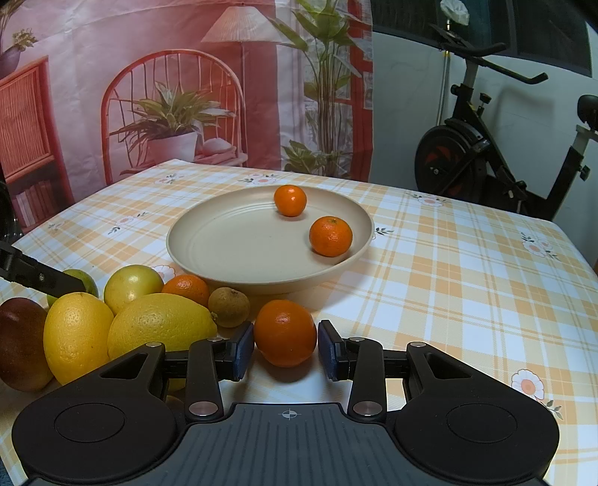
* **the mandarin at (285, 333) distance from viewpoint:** 0.13 meters
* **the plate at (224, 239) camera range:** 0.28 meters
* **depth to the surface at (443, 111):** 1.23 meters
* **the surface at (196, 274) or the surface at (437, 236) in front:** The surface at (196, 274)
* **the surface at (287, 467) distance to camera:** 0.04 meters
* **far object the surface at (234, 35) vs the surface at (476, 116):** The surface at (476, 116)
